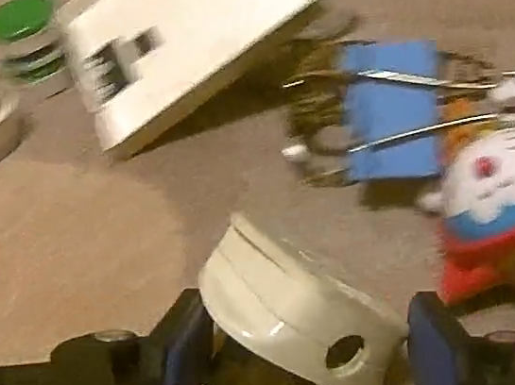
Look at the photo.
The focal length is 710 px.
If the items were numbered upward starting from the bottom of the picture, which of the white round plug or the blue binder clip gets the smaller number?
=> The white round plug.
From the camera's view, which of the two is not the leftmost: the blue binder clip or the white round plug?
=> The blue binder clip.
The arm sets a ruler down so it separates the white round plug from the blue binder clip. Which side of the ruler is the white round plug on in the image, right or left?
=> Left.
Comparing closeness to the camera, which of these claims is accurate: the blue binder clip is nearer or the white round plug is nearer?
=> The white round plug is nearer.
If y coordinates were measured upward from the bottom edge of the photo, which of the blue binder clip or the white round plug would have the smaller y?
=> The white round plug.
